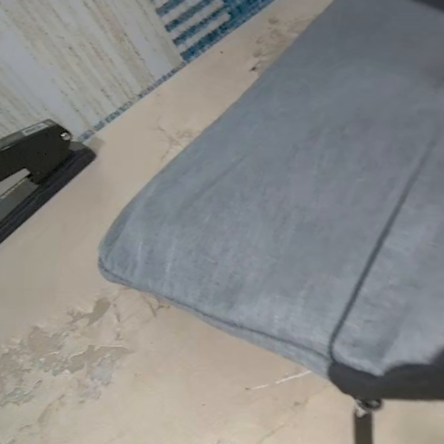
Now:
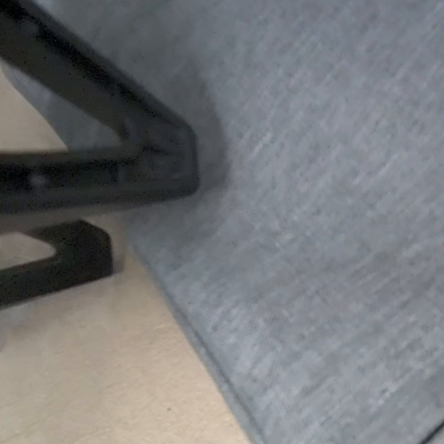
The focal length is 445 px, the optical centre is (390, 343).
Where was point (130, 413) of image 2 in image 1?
[181, 412]
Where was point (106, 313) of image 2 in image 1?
[161, 364]
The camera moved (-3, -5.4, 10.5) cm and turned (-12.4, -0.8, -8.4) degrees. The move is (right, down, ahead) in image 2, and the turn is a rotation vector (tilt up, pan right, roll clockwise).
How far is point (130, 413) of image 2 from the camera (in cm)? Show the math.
In image 1: (181, 412)
Lens distortion: small
Corrected for the turn = (181, 412) rotated by (12.4, 0.8, 8.4) degrees = (188, 285)
Disparity in y = 285 − 413 = -128 px
Pixels from centre = 285 − 343 = -58 px
Depth = (focal length × move down − pixels from centre × move ahead) / disparity = (445 × (-5.4) − (-58) × 10.5) / (-128) = (-2403 − (-609)) / (-128) = -1794 / (-128) = 14.0 cm
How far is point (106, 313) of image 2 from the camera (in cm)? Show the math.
In image 1: (161, 364)
Lens distortion: small
Corrected for the turn = (161, 364) rotated by (12.4, 0.8, 8.4) degrees = (170, 233)
Disparity in y = 233 − 313 = -80 px
Pixels from centre = 233 − 343 = -110 px
Depth = (focal length × move down − pixels from centre × move ahead) / disparity = (445 × (-5.4) − (-110) × 10.5) / (-80) = (-2403 − (-1155)) / (-80) = -1248 / (-80) = 15.6 cm
